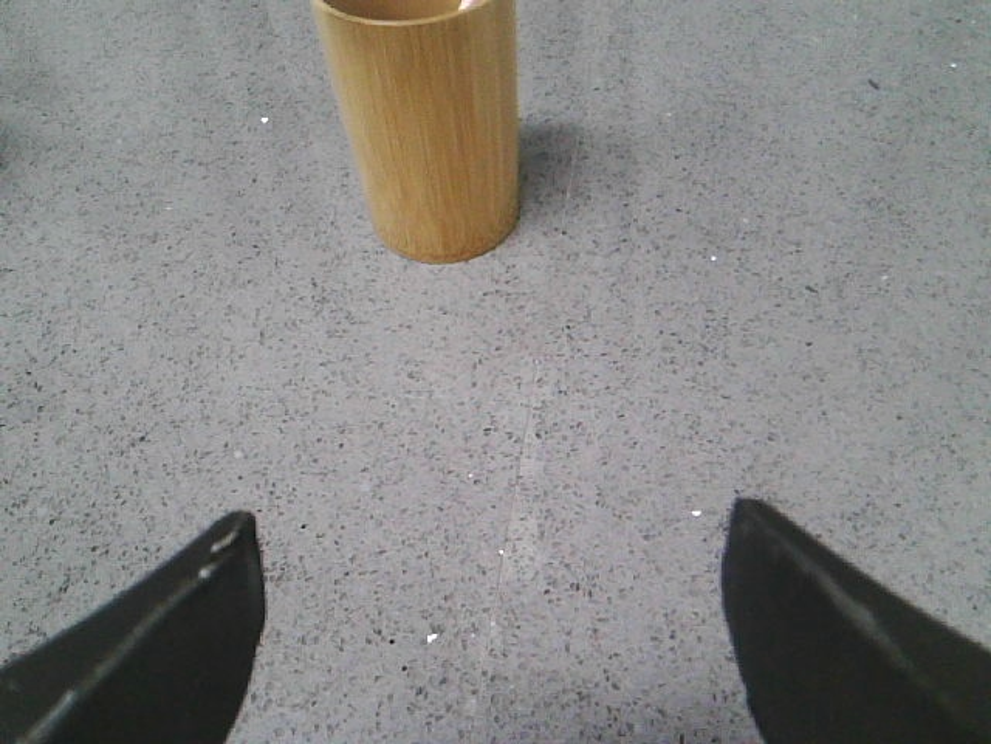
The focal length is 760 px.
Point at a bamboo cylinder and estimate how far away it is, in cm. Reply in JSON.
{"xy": [421, 68], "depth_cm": 29.7}
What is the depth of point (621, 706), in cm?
26.1
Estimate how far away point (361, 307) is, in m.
0.373
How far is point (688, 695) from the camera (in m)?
0.262
